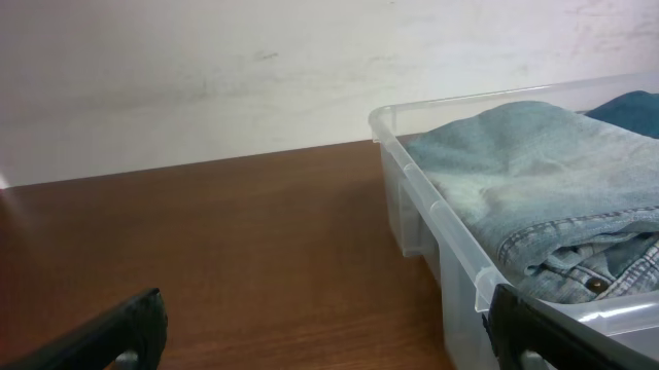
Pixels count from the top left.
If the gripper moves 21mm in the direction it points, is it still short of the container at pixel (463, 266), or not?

yep

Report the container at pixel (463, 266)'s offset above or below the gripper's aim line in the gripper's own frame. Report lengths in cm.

down: 2.9cm

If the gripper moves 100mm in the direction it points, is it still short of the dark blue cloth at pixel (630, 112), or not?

yep

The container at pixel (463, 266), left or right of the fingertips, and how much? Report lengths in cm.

right: 6.2cm

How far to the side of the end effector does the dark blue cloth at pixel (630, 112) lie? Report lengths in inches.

right: 12.2in

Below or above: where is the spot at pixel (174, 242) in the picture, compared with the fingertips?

above

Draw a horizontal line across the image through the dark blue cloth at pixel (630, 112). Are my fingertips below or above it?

below

